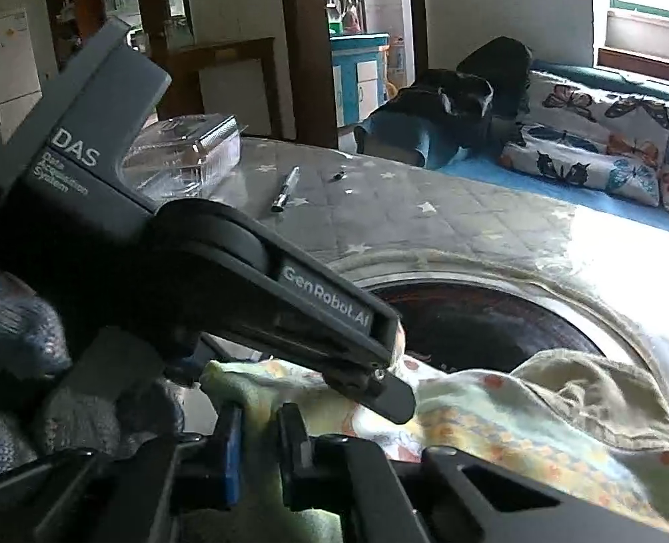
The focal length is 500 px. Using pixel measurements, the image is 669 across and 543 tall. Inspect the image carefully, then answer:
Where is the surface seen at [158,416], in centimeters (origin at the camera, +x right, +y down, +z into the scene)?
(-6.0, 5.0, 15.8)

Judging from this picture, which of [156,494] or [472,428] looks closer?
[156,494]

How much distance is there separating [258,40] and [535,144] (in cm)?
172.1

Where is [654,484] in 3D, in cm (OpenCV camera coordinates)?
(15.8, 9.6, 18.5)

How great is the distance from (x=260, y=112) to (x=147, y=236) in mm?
2936

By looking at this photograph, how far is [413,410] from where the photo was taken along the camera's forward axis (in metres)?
0.202

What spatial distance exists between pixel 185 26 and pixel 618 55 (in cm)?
253.1

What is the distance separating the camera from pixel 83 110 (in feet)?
0.412

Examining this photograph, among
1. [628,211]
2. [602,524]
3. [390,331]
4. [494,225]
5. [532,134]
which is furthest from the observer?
[532,134]

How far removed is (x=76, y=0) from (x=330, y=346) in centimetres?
472.7

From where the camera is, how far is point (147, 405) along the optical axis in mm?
155

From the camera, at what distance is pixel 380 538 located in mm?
60

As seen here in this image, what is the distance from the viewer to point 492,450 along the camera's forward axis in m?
0.200

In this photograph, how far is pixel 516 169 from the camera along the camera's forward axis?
5.332ft

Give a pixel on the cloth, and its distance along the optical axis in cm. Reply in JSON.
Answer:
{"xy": [558, 434], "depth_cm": 21.2}

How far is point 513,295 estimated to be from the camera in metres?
0.367

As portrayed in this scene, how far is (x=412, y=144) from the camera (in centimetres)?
144.0

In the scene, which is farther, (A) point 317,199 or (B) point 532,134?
(B) point 532,134
